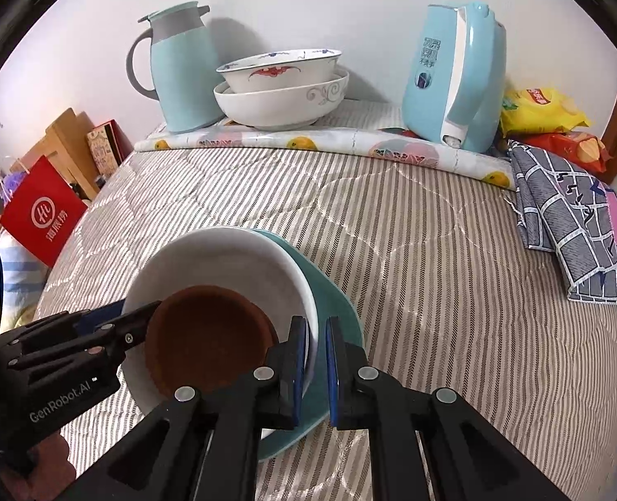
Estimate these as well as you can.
Which one is deeper in the image, the teal plate at pixel [336, 296] or the small brown bowl at pixel [207, 337]? The teal plate.
dist the small brown bowl at pixel [207, 337] to the white bowl at pixel [220, 255], in m? 0.050 meters.
Quick one: how much further out is the spot at [430, 228] than the white bowl at pixel [220, 255], in m? 0.078 meters.
Say the depth of the spot at [247, 447]. Measure in m. 0.047 meters.
